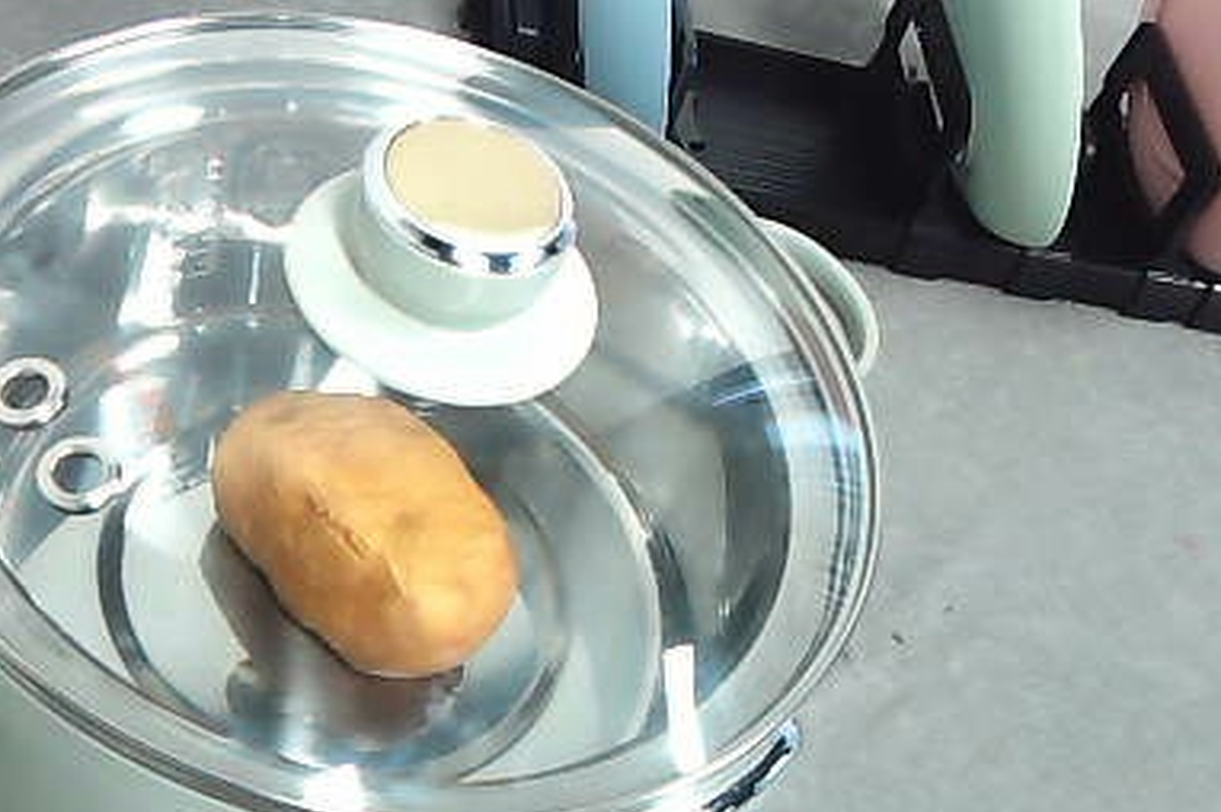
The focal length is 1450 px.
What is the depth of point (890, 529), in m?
0.563
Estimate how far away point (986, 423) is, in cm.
61.4
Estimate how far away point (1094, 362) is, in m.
0.657
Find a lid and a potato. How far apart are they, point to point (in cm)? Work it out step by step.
Lid: at (71, 305), depth ≈ 38.3 cm
Potato: at (349, 500), depth ≈ 37.0 cm
Gap in the image plane ≈ 9.1 cm
Depth gap = 38.3 - 37.0 = 1.3 cm
Total distance = √(gap in the image plane² + depth gap²) = √(9.1² + 1.3²) = 9.2 cm
